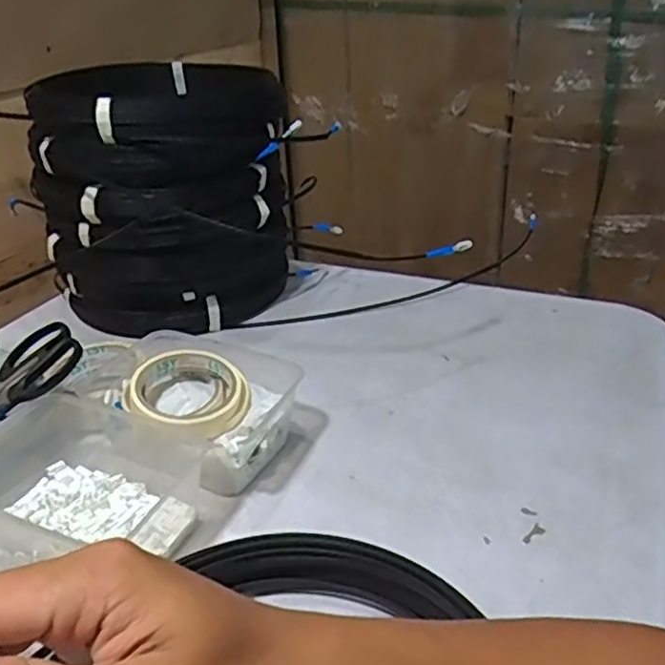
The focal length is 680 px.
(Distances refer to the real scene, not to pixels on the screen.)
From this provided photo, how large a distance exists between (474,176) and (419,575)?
1088mm

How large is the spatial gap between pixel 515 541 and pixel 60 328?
0.415 m

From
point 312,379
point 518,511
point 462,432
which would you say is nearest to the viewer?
point 518,511

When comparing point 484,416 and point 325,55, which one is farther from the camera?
point 325,55

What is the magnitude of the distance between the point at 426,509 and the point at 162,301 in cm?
38.1

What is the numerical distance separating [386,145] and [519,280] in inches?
15.87

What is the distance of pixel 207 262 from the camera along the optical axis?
746 millimetres

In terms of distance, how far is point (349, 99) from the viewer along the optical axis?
55.51 inches

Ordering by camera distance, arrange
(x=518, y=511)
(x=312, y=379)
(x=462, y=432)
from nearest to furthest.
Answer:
(x=518, y=511) → (x=462, y=432) → (x=312, y=379)

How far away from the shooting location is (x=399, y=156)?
1426 millimetres

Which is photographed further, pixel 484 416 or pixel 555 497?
pixel 484 416

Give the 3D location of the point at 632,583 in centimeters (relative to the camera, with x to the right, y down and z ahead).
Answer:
(20.4, 17.1, 46.7)

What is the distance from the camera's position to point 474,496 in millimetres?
543

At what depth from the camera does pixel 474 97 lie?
128.8 cm

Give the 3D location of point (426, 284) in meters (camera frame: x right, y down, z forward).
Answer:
(0.122, -0.062, 0.883)

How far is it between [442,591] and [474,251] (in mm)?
1103

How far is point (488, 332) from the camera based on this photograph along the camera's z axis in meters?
0.762

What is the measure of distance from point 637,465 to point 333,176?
1.071 metres

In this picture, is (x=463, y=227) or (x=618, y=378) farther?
(x=463, y=227)

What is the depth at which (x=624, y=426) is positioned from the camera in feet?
2.008

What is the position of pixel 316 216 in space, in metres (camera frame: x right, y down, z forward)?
(-0.037, -0.268, 1.567)

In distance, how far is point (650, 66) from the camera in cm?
115.4

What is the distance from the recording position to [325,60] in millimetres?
1396
